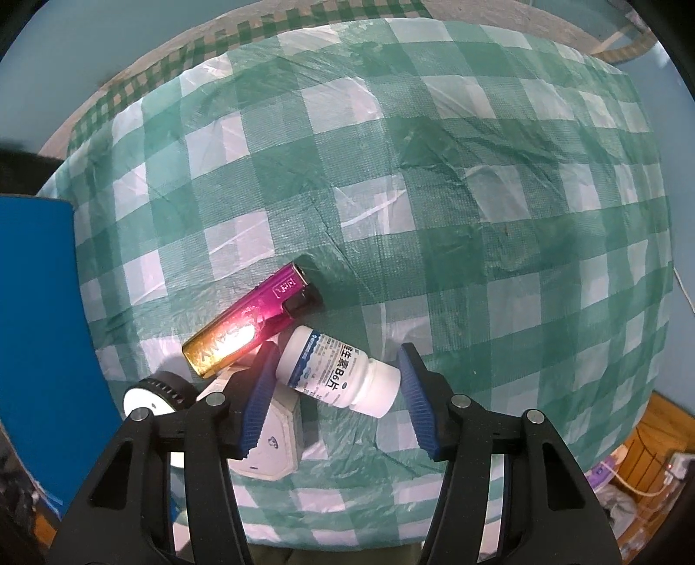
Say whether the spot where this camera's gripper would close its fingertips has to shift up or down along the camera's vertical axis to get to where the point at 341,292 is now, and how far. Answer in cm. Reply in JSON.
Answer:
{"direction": "up", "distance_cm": 3.1}

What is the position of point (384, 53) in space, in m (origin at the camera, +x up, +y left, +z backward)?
(0.125, -0.027, -0.106)

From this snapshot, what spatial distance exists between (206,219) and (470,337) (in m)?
0.15

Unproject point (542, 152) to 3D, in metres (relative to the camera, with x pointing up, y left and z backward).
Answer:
(0.073, -0.117, -0.105)

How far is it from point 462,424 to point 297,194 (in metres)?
0.11

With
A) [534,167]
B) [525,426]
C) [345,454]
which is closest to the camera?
[525,426]

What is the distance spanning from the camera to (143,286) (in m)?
0.13

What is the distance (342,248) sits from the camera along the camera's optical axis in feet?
0.40

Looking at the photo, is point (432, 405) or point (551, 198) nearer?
point (432, 405)

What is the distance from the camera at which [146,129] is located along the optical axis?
4.73 inches

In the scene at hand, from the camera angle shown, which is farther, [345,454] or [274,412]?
[345,454]

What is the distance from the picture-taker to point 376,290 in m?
0.12

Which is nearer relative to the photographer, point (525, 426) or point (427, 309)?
point (525, 426)

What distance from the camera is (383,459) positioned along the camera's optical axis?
133 mm

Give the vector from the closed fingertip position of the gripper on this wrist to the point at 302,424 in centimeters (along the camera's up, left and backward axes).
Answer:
(-4.3, 2.0, -0.4)

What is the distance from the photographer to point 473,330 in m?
0.12

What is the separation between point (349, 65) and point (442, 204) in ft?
0.29

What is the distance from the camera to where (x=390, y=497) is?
136 millimetres

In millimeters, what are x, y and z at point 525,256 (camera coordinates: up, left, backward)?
(13, -98, -114)

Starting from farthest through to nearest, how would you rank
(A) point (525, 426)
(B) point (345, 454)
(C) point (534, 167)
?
(B) point (345, 454), (C) point (534, 167), (A) point (525, 426)

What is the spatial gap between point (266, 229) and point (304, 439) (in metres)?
0.12

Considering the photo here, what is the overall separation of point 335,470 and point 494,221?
167 millimetres

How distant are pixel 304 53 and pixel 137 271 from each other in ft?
0.53

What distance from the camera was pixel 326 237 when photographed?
12.1 cm

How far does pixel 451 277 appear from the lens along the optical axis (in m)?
0.12

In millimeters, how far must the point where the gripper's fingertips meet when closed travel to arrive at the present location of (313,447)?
62

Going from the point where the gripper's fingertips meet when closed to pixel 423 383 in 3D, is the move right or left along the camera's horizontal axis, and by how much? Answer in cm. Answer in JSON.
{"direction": "right", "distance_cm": 3.0}
